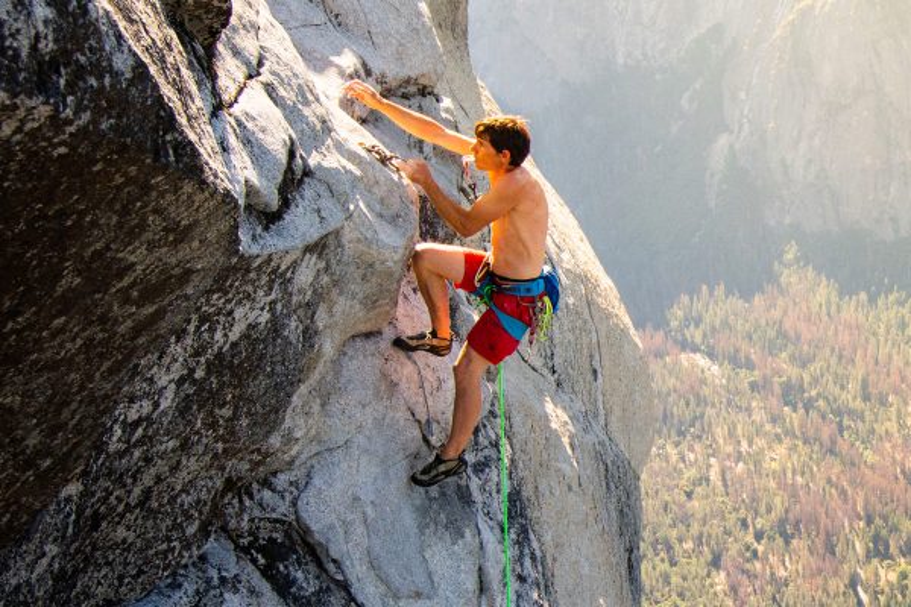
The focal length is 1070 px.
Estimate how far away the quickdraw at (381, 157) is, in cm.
923.4
